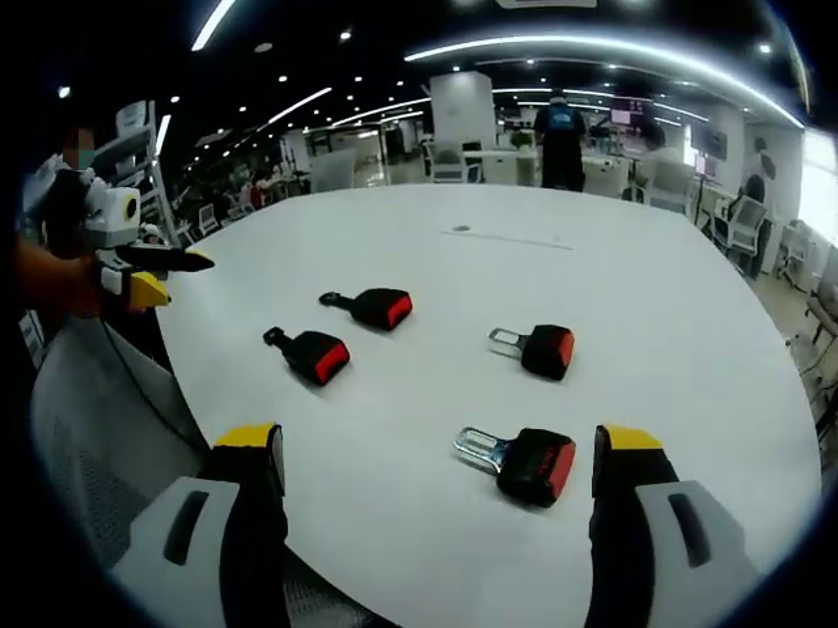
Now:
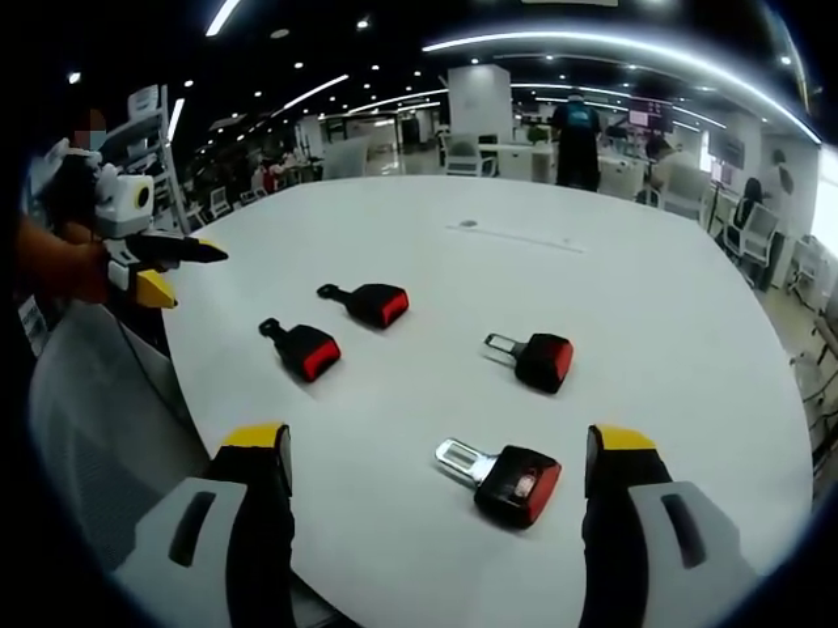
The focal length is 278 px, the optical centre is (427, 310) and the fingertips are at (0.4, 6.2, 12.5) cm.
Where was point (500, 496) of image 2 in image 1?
[522, 477]
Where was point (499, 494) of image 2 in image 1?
[521, 475]
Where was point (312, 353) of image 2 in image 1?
[322, 357]
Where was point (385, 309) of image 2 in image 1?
[390, 312]
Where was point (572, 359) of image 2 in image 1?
[575, 346]
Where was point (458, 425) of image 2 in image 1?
[471, 413]
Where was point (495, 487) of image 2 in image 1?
[516, 469]
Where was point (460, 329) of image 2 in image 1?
[464, 326]
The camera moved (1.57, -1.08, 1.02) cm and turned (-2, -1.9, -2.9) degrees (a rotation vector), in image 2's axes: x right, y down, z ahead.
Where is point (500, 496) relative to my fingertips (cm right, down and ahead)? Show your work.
Match in image 1: (522, 477)
Lens distortion: too large to triangulate
Estimated depth: about 14.1 cm
Right of the camera: about 4.6 cm
Down from the camera: about 11.7 cm
Offset = (right, down, depth) - fingertips = (4.6, 11.7, 14.1) - (0.4, 6.2, 12.5) = (4.2, 5.5, 1.6) cm
Between the fingers? no
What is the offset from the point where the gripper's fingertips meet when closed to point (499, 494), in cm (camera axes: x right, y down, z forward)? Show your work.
Match in image 1: (521, 475)
Lens distortion: too large to triangulate
Estimated depth: about 14.3 cm
Right of the camera: about 4.6 cm
Down from the camera: about 11.7 cm
Offset = (right, down, depth) - fingertips = (4.6, 11.7, 14.3) - (0.4, 6.2, 12.5) = (4.2, 5.5, 1.8) cm
Between the fingers? no
